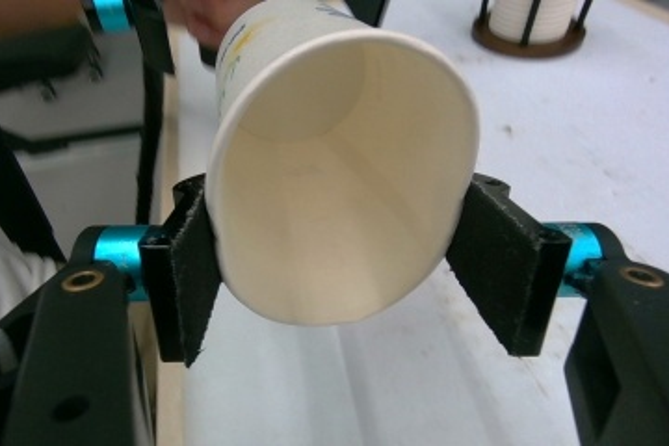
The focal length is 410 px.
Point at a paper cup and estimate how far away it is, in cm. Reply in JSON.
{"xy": [341, 164], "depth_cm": 13.6}
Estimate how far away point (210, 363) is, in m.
0.21
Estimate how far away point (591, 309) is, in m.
0.07
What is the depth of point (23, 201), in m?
0.47
